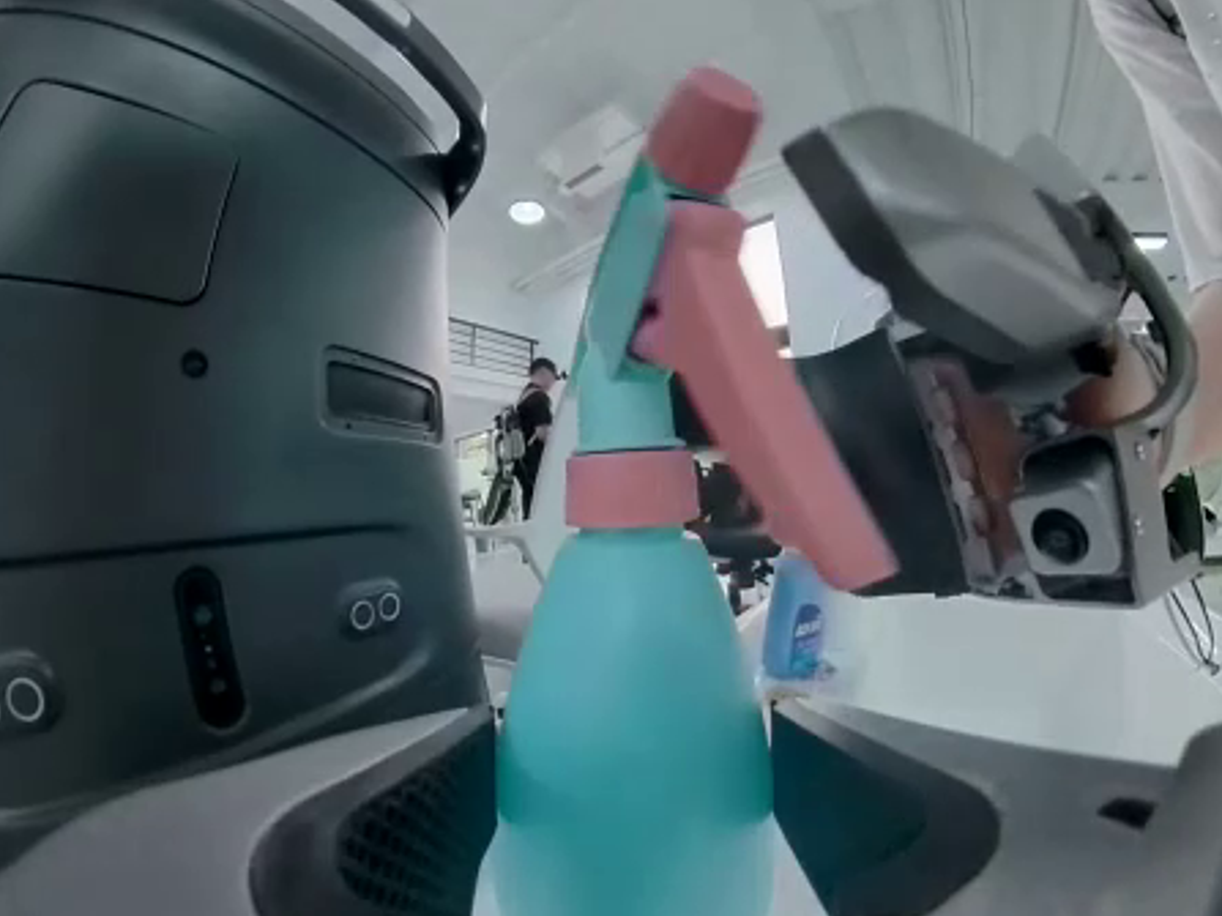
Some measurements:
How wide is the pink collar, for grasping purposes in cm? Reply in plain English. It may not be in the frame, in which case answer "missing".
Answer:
To grasp the pink collar, the gripper must open about 1.5 centimeters.
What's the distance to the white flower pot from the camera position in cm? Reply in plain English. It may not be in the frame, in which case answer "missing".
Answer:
missing
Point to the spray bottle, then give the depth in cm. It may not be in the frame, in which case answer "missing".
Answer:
column 627, row 799, 6.6 centimeters
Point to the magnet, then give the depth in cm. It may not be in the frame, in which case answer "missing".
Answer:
missing
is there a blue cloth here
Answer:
no
